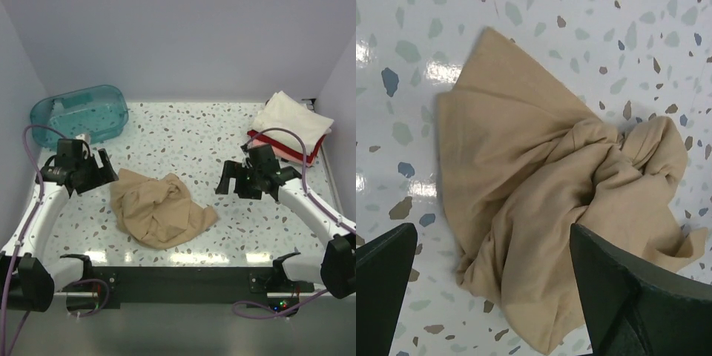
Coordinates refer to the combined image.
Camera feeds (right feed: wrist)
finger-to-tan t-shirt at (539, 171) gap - 5in.
